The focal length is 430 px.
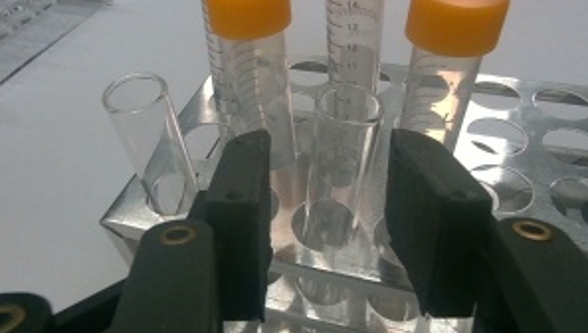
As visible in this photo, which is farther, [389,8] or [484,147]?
[389,8]

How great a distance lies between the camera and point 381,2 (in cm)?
11.7

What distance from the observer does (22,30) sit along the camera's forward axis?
333 millimetres

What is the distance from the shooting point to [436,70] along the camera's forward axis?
0.101 m

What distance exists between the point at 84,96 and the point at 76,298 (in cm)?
16.2

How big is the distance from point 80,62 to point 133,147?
10.46 inches

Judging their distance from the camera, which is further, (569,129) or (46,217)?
(46,217)

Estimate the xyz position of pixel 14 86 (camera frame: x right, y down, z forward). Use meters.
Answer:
(-0.203, -0.059, 0.314)

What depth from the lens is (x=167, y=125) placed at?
0.355 feet

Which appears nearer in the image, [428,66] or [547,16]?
[428,66]

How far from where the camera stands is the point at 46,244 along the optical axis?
213 mm

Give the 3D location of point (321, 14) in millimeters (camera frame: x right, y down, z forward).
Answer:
(24, -129, 366)

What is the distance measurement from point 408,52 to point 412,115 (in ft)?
0.767

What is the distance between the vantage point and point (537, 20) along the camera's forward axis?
338 millimetres

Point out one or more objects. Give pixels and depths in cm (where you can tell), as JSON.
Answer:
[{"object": "metal rack", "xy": [573, 161], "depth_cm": 13.1}, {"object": "uncapped glass tube", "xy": [345, 165]}]

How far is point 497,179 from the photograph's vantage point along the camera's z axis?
0.418ft

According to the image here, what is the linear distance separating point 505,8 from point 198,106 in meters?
0.109

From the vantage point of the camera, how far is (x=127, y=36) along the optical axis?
356 mm
